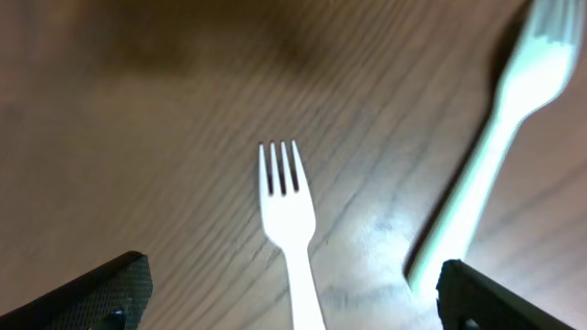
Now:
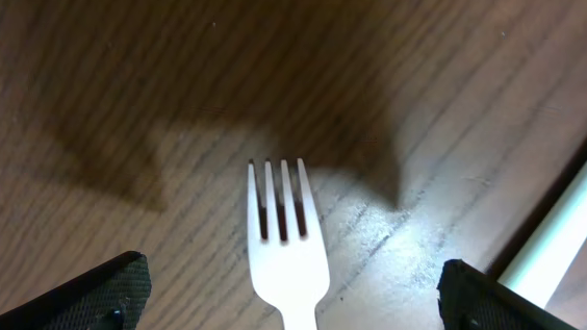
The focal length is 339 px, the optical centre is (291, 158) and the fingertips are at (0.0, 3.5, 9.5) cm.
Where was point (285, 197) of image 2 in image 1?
[284, 166]
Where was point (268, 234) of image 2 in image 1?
[273, 189]
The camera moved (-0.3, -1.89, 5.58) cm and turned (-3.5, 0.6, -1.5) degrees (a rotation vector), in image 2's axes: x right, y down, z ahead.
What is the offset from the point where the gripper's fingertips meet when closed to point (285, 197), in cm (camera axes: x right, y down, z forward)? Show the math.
Same point in image 1: (284, 166)
Lens distortion: small
Corrected for the turn = (284, 166) rotated by (3.5, -0.6, 1.5) degrees = (281, 145)
Disparity in y = 145 - 197 = -52 px
Pixels from centre = 145 - 158 = -13 px
Depth = (focal length · move down - pixels from centre · move ahead) / disparity = (339 · (-1.89) - (-13) · 5.58) / (-52) = (-640.71 - (-72.54)) / (-52) = -568.17 / (-52) = 10.9 cm
Right of the camera = (x - centre x) · depth / focal length = (285 - 291) · 10.9 / 339 = -0.2 cm
Down from the camera = (y - centre y) · depth / focal length = (197 - 158) · 10.9 / 339 = 1.3 cm
Offset = (right, down, depth) - fingertips = (-0.2, 1.3, 10.9) - (0.0, 3.5, 9.5) = (-0.2, -2.2, 1.4) cm
Between the fingers? no
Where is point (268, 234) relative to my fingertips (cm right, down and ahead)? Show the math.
Same point in image 1: (273, 189)
Lens distortion: small
Corrected for the turn = (273, 189) rotated by (3.5, -0.6, 1.5) degrees = (269, 168)
Disparity in y = 168 - 234 = -66 px
Pixels from centre = 168 - 158 = 10 px
Depth = (focal length · move down - pixels from centre · move ahead) / disparity = (339 · (-1.89) - 10 · 5.58) / (-66) = (-640.71 - 55.8) / (-66) = -696.51 / (-66) = 10.6 cm
Right of the camera = (x - centre x) · depth / focal length = (268 - 291) · 10.6 / 339 = -0.7 cm
Down from the camera = (y - centre y) · depth / focal length = (234 - 158) · 10.6 / 339 = 2.4 cm
Offset = (right, down, depth) - fingertips = (-0.7, 2.4, 10.6) - (0.0, 3.5, 9.5) = (-0.7, -1.1, 1.1) cm
Between the fingers? maybe
